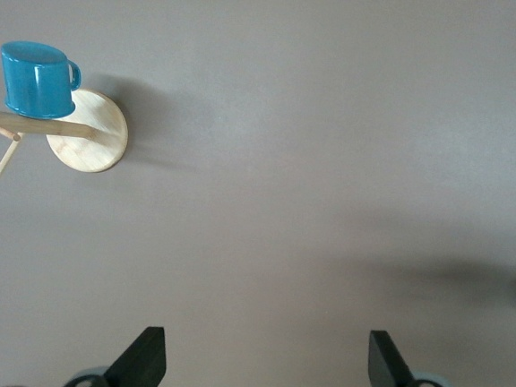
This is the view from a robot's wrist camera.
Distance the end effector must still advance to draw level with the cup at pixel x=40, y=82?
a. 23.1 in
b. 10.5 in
b. 10.5 in

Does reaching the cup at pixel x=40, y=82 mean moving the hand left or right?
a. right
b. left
b. left

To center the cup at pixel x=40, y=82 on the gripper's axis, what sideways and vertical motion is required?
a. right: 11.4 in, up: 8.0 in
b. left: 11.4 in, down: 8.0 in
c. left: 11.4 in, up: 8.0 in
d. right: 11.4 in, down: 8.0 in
c. left: 11.4 in, up: 8.0 in

